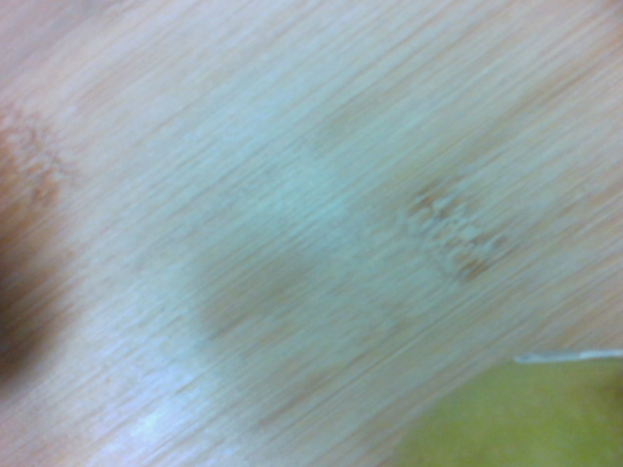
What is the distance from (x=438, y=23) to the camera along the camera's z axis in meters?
0.143

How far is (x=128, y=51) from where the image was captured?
14.6 cm

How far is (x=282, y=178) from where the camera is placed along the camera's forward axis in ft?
0.482

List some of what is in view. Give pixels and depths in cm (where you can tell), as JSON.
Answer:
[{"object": "apple", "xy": [587, 458]}, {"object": "tray", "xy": [322, 166], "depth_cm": 14.6}]

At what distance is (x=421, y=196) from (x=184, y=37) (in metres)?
0.051

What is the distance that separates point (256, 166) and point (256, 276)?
2.0 centimetres

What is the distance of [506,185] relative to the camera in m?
0.145

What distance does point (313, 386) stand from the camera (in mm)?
150

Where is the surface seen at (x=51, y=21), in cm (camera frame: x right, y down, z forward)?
(-4.6, -3.7, 14.6)

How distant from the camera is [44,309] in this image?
0.497 ft

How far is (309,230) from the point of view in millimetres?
148

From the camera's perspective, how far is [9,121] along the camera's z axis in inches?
5.84

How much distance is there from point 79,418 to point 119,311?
0.070 feet

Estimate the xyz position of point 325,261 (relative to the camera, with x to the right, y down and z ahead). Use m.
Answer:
(0.003, 0.005, 0.148)
